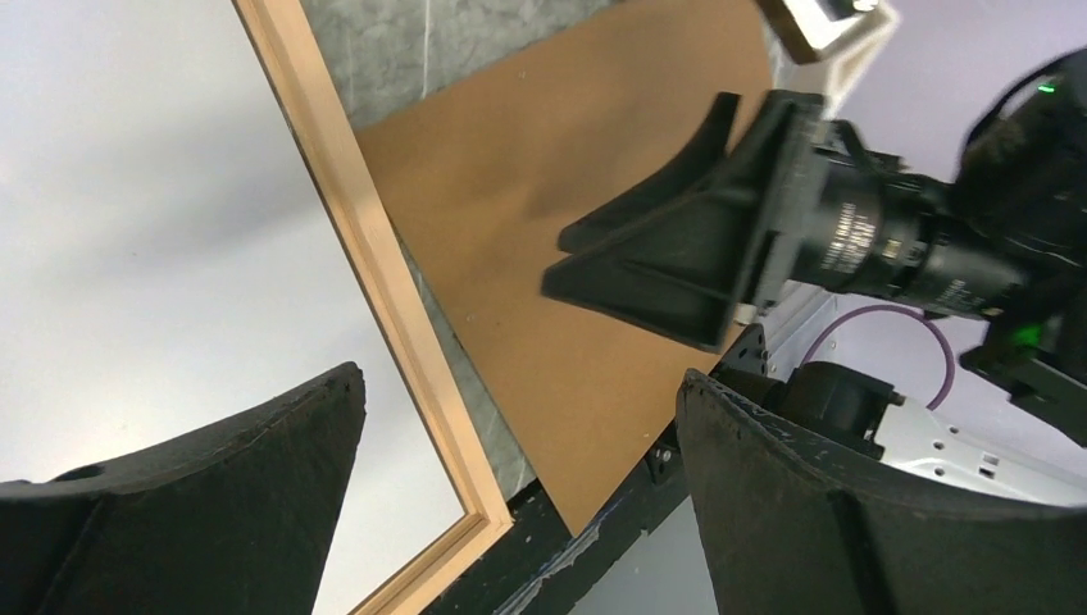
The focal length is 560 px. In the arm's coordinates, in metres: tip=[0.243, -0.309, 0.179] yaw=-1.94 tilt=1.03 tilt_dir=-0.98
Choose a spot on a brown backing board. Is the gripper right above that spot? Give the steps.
Brown backing board: pixel (530, 141)
Going straight down, the gripper lands at: (299, 317)
Gap right in the image ≈ 0.139 m
Gap up in the image ≈ 0.101 m
Image right, in the arm's axes = (cos(yaw), sin(yaw)) = (cos(-1.94), sin(-1.94)) = (-0.361, -0.933)
Image up, in the arm's axes = (-sin(yaw), cos(yaw)) = (0.933, -0.361)
Move = gap right × image right + gap up × image up = 0.139 × (-0.361, -0.933) + 0.101 × (0.933, -0.361) = (0.044, -0.166) m
New position = tip + move = (0.243, -0.309) + (0.044, -0.166) = (0.287, -0.475) m
Distance to move = √(0.044² + (-0.166)²) = 0.172 m
Lined up (within 0.02 m)? 0.172 ≥ 0.02, so no
